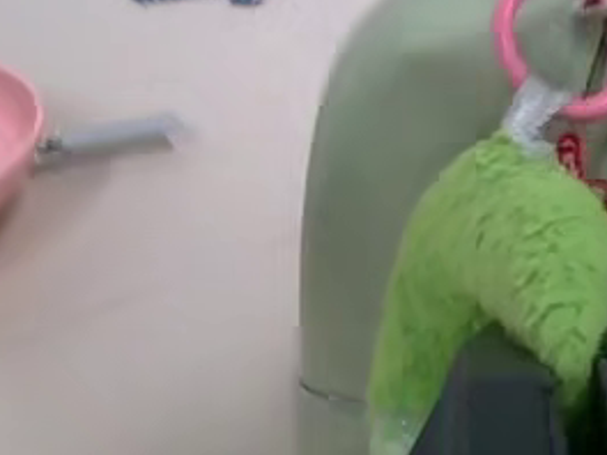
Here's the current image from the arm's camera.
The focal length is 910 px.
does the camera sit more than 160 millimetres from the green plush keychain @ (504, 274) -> No.
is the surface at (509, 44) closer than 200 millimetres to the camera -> Yes.
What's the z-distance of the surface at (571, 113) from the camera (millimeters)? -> 108 millimetres.
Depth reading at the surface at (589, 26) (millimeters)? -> 114 millimetres.
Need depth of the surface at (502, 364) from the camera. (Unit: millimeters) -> 73 millimetres.
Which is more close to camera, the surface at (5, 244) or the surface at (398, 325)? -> The surface at (398, 325).
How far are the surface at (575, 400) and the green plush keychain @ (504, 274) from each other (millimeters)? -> 16 millimetres.
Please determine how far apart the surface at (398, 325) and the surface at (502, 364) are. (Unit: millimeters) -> 32 millimetres.
